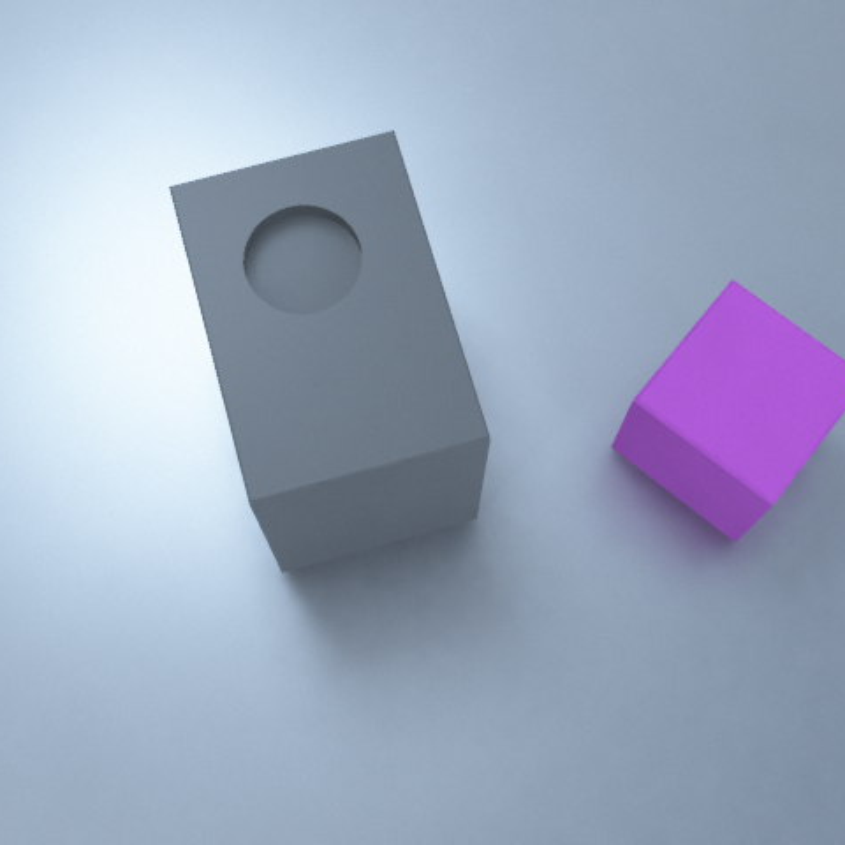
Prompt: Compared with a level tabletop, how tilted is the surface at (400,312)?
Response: 0 degrees

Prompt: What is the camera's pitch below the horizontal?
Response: 72 degrees

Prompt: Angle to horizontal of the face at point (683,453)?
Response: 90 degrees

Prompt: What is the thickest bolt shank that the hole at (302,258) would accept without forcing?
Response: 0.9 in

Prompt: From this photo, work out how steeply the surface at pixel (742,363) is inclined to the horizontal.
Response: 0 degrees

